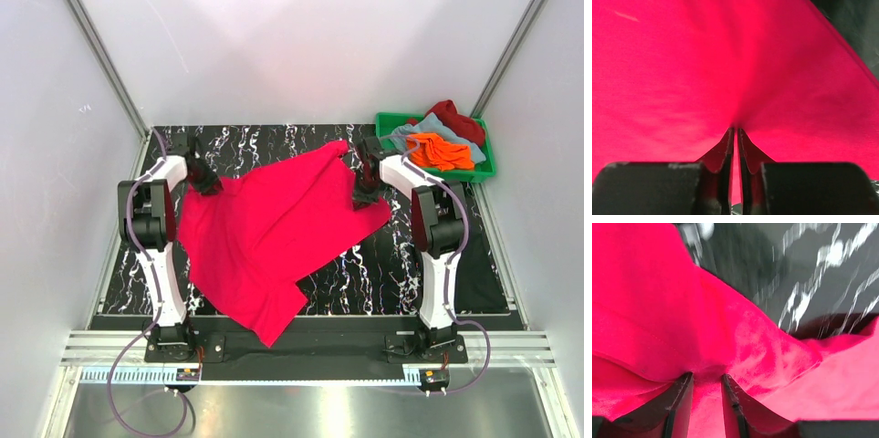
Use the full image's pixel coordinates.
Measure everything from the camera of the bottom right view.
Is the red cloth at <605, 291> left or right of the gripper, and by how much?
The left-right offset of the red cloth at <605, 291> with respect to the end effector is 0.044 m left.
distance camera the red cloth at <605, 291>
The red cloth at <605, 291> has a depth from the camera of 0.103 m.
